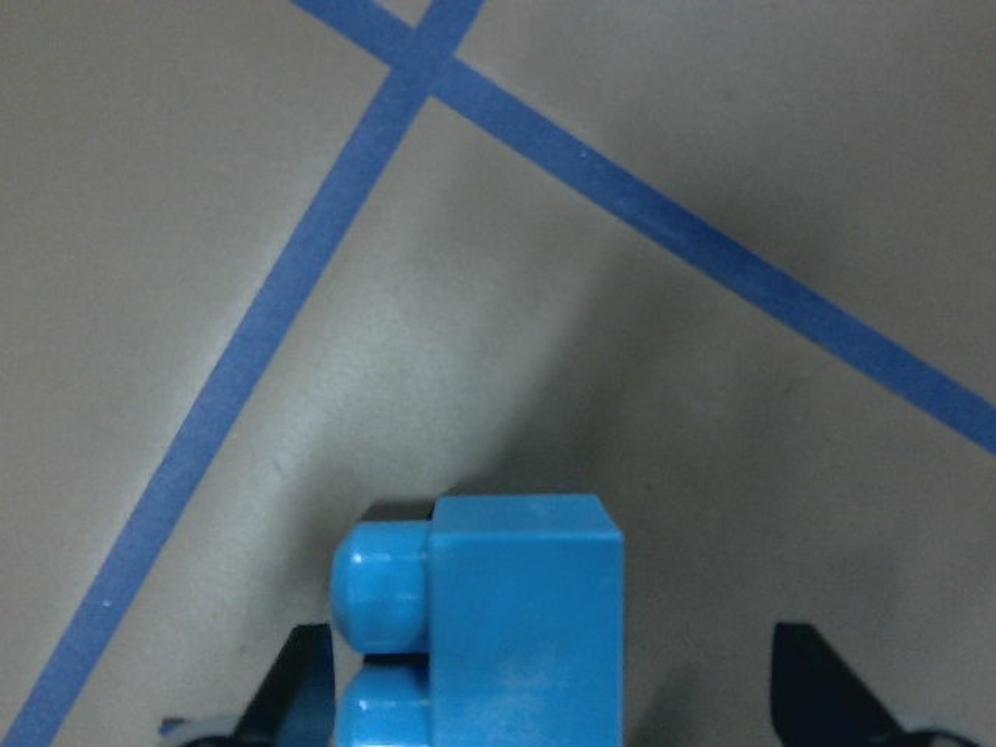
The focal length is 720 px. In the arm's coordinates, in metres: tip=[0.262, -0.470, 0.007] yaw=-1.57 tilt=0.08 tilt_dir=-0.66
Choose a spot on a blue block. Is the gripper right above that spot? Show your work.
Blue block: at (506, 582)
Where the gripper would land: (558, 635)
Error right in the picture ~ -0.012 m
Error up in the picture ~ 0.019 m
Picture right, in the arm's axes = (cos(yaw), sin(yaw)) = (cos(-1.57), sin(-1.57)) = (0.001, -1.000)
Picture up, in the arm's axes = (-sin(yaw), cos(yaw)) = (1.000, 0.001)
Move = error right * picture right + error up * picture up = -0.012 * (0.001, -1.000) + 0.019 * (1.000, 0.001) = (0.019, 0.012) m
New position = tip + move = (0.262, -0.470) + (0.019, 0.012) = (0.281, -0.458) m
Length of the move = sqrt(0.019**2 + 0.012**2) = 0.022 m
Lined up (within 0.02 m)? 0.022 >= 0.02, so no
